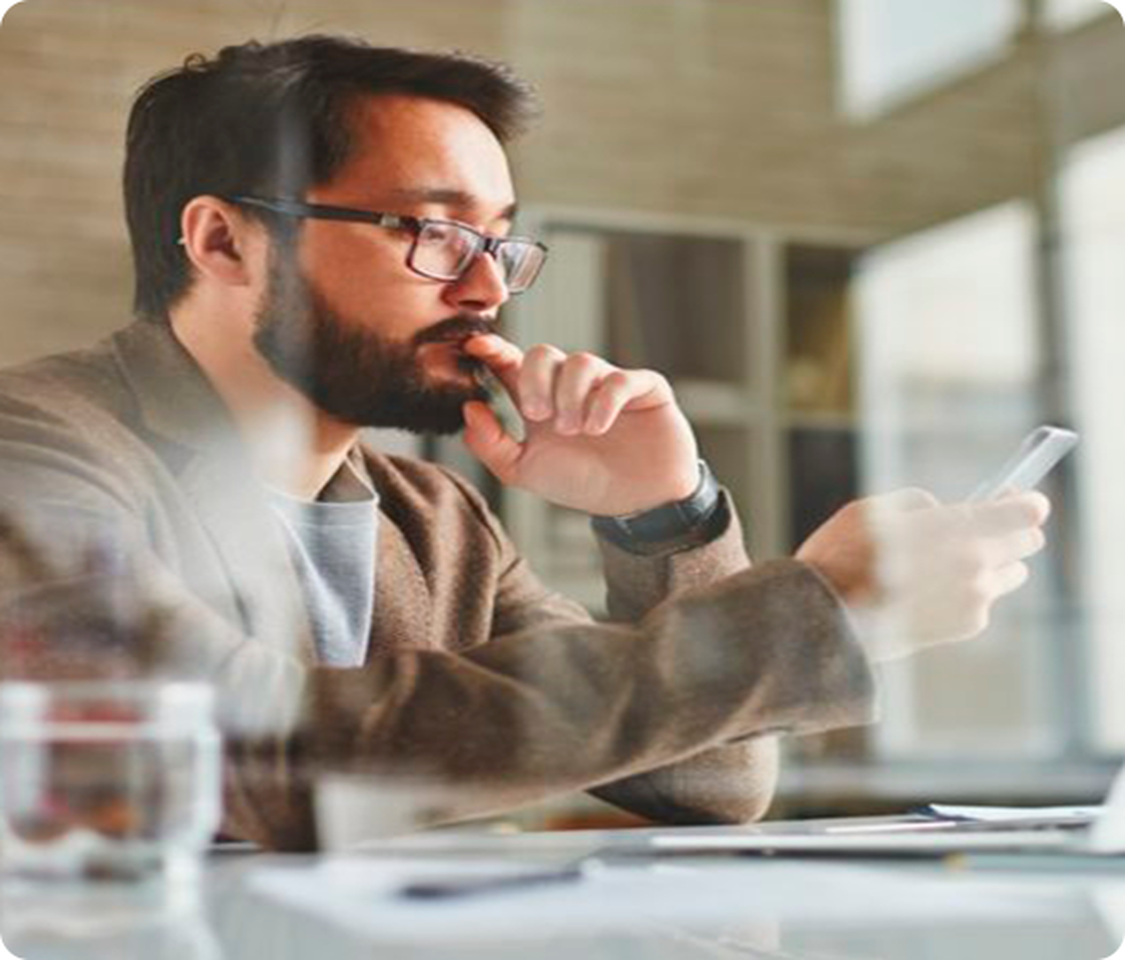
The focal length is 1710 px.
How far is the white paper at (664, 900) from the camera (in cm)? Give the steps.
Opposite edges: (263, 895), (1086, 916)
Actual size parallel to the image plane ≈ 33.8 cm
Size in the image = √((1086 - 263)² + (916 - 895)²) = 823 px
Depth = focal length · actual size / size in the image = 1710 · 33.8 / 823 = 70.2 cm
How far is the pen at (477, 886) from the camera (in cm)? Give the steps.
Opposite edges: (395, 894), (582, 875)
Actual size parallel to the image plane ≈ 7.6 cm
Size in the image = √((582 - 395)² + (894 - 875)²) = 188 px
Depth = focal length · actual size / size in the image = 1710 · 7.6 / 188 = 69.1 cm
